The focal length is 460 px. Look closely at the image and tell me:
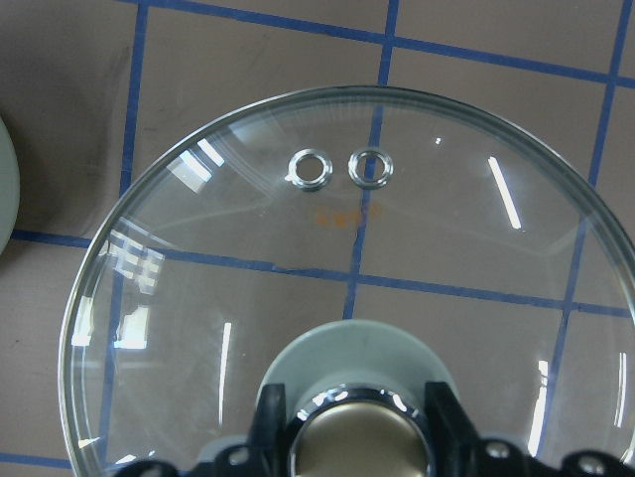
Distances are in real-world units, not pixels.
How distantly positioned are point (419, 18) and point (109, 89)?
307mm

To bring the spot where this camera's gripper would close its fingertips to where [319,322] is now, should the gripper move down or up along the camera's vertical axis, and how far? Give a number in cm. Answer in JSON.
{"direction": "down", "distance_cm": 2.7}

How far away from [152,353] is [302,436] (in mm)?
126

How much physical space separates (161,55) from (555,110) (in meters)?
0.396

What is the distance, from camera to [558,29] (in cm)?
45.8

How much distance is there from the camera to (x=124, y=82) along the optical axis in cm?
43.8

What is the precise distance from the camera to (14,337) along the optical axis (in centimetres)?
46.2

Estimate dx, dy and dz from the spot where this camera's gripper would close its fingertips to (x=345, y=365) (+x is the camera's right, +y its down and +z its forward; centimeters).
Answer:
(-0.3, -1.4, 0.2)

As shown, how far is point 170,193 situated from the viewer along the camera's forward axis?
220mm

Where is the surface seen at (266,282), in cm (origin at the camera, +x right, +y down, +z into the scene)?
(-4.8, 3.9, 38.1)

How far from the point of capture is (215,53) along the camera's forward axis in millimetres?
440

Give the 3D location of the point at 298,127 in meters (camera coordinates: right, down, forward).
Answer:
(-0.012, -0.053, 0.224)

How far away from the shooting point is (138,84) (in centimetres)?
43.9

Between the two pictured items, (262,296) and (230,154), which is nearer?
(230,154)

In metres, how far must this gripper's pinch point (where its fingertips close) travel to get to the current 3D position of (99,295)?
0.130

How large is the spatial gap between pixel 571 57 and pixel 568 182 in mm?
329

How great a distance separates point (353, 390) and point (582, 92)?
459 millimetres

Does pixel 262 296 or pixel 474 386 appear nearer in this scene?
pixel 262 296

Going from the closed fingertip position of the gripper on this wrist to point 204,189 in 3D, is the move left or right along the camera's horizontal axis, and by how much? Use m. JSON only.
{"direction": "left", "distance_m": 0.070}

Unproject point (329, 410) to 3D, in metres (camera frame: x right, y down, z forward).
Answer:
(0.002, 0.052, 0.137)

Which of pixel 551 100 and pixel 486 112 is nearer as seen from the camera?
pixel 486 112

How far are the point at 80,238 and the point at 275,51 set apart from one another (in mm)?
266

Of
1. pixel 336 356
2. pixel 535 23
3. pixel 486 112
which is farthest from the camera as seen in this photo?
pixel 535 23

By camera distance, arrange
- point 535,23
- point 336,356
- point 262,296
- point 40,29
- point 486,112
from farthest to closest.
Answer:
1. point 535,23
2. point 40,29
3. point 262,296
4. point 486,112
5. point 336,356

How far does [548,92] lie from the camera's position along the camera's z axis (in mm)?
466

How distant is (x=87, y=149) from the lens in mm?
444

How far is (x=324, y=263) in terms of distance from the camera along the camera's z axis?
461 mm
